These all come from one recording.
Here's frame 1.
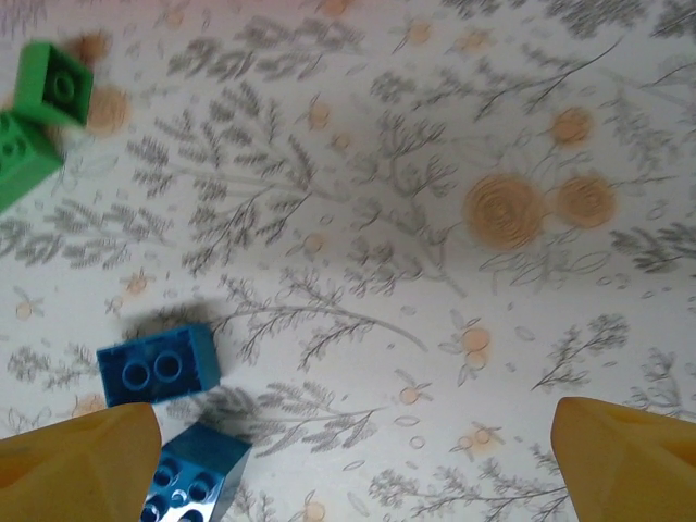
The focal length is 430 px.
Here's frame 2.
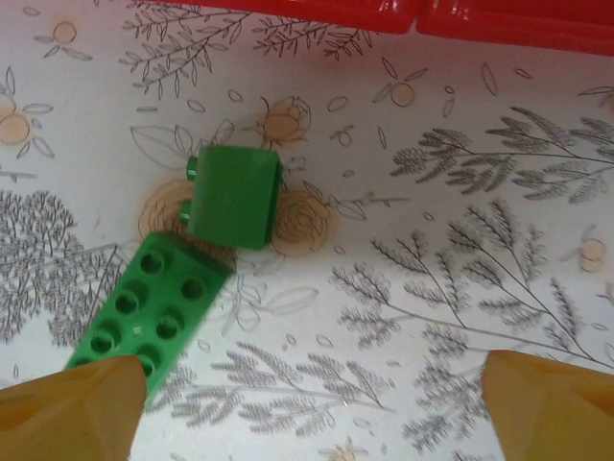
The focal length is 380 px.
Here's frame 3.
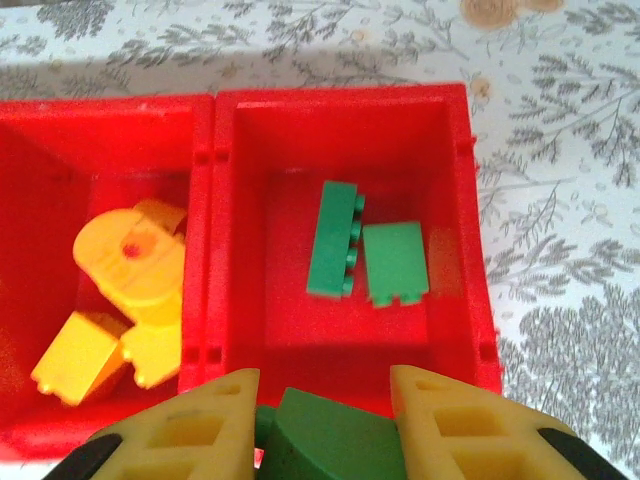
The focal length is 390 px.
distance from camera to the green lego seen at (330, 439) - 76 mm
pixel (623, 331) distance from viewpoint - 229 mm
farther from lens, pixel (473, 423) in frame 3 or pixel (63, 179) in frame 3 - pixel (63, 179) in frame 3
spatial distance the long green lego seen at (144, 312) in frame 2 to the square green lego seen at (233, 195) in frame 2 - 52 mm
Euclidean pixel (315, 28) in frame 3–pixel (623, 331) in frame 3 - 285 mm
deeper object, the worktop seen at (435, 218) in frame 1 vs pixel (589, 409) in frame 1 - the worktop seen at (435, 218) in frame 1
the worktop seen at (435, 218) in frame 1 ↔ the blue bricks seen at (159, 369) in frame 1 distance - 152 mm
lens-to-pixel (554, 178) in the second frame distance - 149 mm
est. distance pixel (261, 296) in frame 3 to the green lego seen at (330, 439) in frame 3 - 159 mm
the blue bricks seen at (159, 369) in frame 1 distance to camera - 197 mm
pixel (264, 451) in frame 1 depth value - 211 mm
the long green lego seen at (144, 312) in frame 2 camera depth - 127 mm
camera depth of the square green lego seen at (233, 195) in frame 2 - 119 mm
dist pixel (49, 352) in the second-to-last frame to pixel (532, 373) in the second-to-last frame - 167 mm
